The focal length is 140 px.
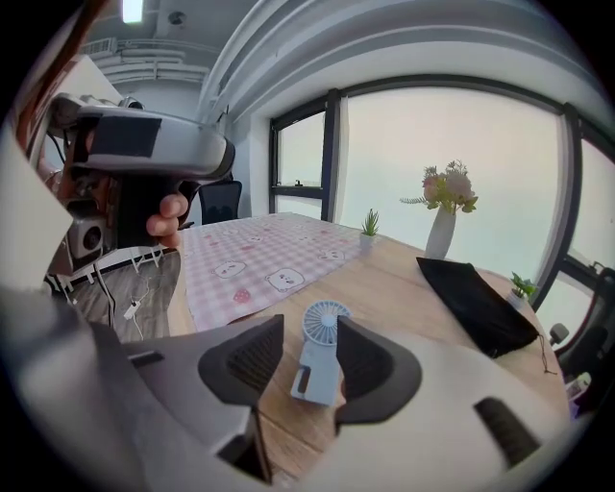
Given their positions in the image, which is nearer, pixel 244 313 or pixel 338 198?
pixel 244 313

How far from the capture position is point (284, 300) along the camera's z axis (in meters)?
0.267

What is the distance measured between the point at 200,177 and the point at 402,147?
1.147 metres

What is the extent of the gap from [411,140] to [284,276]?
1100 millimetres

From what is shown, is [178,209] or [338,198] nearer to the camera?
[178,209]

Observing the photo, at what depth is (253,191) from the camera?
1.651 m

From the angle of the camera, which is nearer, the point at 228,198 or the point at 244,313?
the point at 244,313

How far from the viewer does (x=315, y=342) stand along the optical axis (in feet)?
0.499

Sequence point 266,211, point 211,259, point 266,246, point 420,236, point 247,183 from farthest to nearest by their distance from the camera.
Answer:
point 266,211 → point 247,183 → point 420,236 → point 266,246 → point 211,259

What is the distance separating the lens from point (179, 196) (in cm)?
7.5

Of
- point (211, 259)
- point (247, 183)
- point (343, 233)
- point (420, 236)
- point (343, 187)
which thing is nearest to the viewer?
point (211, 259)

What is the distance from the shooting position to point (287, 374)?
144 millimetres

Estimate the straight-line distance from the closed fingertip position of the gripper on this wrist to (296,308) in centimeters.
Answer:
15.6

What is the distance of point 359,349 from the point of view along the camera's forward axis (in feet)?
0.248

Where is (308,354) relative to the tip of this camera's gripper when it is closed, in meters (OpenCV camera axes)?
(0.005, 0.068, 0.034)

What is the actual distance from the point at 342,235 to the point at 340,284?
0.351 m

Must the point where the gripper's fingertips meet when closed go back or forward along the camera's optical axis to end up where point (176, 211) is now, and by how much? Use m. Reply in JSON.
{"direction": "back", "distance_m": 0.031}

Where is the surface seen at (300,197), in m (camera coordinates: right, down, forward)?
(-0.110, -0.522, 1.519)

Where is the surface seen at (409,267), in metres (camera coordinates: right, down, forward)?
(0.308, 0.068, 0.398)

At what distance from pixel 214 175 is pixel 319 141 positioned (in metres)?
1.440

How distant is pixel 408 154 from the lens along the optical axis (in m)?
0.748

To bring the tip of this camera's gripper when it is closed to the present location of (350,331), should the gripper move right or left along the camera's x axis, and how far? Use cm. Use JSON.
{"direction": "right", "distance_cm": 3.3}

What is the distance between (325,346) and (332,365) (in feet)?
0.079

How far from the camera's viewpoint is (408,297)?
0.277 metres

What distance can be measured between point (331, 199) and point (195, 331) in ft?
3.960

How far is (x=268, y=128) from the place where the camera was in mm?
1467

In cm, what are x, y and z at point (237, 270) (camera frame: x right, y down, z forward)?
(-18.7, 6.3, 34.9)
